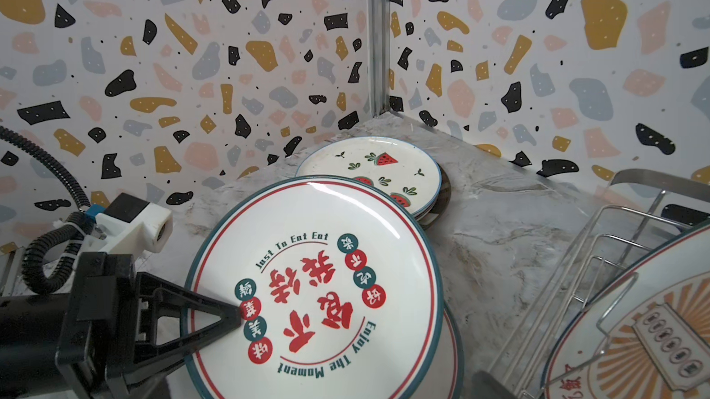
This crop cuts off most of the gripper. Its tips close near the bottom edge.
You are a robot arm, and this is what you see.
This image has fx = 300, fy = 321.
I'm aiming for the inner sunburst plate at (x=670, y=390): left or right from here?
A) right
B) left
A)
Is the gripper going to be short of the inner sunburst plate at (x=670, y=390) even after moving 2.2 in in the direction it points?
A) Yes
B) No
B)
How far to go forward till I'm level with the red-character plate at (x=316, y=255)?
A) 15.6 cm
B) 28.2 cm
A)
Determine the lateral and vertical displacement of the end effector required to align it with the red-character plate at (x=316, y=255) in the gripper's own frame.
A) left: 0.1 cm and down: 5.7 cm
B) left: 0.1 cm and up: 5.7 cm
A)
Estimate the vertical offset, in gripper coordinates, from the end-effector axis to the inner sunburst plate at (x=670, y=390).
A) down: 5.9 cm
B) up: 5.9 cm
A)
